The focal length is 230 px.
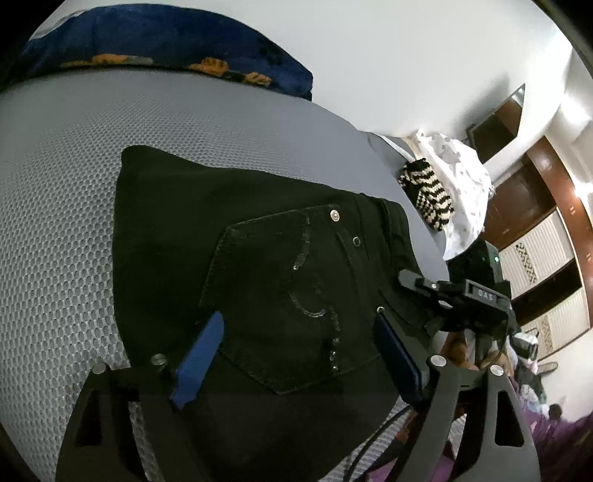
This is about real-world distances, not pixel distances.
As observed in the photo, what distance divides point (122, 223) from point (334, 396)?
0.601ft

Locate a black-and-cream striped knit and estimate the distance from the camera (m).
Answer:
(430, 197), 0.658 m

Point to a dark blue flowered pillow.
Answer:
(167, 48)

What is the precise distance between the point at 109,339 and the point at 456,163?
1.317 metres

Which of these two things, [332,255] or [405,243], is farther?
[405,243]

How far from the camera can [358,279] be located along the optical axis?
0.615 ft

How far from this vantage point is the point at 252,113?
29.9 cm

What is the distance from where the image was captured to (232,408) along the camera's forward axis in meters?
0.100

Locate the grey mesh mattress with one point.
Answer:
(56, 185)

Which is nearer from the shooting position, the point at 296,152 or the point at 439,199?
the point at 296,152

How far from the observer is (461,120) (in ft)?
2.746

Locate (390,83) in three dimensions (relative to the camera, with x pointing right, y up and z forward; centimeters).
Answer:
(30.5, 54.2, 55.4)

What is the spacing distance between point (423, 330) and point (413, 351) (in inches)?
5.89

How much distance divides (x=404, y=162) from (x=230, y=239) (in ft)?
2.722

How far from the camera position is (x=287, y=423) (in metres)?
0.108

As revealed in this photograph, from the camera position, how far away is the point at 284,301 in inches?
5.82

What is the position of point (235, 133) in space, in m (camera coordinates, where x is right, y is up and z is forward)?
(-0.075, 0.143, 0.247)

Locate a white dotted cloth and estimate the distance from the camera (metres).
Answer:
[463, 178], 0.891 metres

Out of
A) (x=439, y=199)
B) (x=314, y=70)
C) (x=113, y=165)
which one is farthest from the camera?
(x=439, y=199)

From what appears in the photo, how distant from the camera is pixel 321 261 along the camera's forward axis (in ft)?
0.576

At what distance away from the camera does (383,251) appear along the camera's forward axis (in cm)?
22.3
